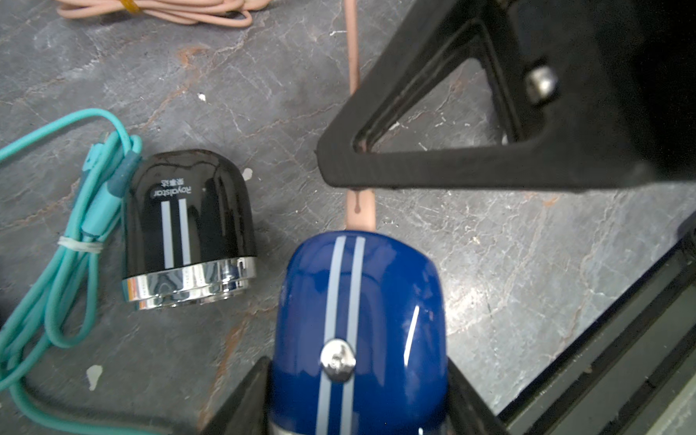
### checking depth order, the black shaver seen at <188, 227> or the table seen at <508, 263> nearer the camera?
The black shaver

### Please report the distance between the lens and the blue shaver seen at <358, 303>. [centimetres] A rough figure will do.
Approx. 7 cm

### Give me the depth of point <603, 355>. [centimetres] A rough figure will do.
Approx. 17 cm

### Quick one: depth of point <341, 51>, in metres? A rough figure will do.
Approx. 0.18 m

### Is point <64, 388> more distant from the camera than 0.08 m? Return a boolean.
True

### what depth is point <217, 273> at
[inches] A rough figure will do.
Approx. 5 in

